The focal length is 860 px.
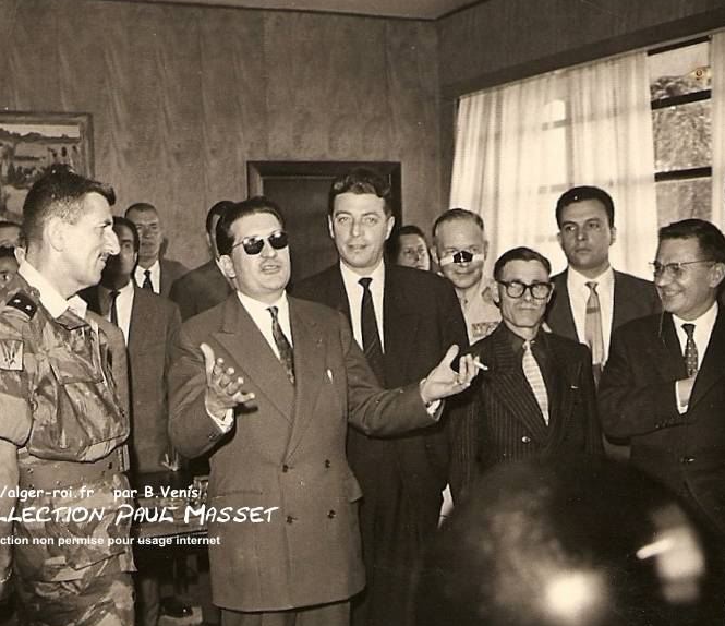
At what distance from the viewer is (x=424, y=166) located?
4.56 meters

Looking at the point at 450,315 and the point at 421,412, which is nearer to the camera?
the point at 421,412

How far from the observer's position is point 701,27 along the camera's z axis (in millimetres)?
3179

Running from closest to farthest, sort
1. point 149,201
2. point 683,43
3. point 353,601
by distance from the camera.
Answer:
point 353,601 < point 683,43 < point 149,201

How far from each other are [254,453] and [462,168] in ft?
9.31

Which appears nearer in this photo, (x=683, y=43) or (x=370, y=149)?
(x=683, y=43)

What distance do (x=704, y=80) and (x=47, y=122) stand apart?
2.74m

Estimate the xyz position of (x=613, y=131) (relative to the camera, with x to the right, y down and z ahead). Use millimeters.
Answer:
(1157, -838, 3985)

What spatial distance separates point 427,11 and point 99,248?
269 cm

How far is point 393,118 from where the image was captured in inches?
173

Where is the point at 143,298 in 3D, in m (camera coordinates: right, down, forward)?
(-0.71, -0.05, 2.78)

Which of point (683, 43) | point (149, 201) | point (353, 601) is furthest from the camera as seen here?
point (149, 201)

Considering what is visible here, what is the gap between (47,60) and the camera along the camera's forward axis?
142 inches

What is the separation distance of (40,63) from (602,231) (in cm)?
239

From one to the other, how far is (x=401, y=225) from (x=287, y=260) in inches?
96.2

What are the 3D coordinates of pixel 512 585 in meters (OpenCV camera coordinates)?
(0.36, 0.65, 2.08)

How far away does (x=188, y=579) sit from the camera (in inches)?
116

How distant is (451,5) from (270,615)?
119 inches

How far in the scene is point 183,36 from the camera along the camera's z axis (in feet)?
12.6

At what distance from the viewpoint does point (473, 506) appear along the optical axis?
2.40 meters

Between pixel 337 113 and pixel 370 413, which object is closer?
pixel 370 413

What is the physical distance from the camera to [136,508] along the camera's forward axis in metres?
2.27

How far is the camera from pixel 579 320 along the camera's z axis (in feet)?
10.0
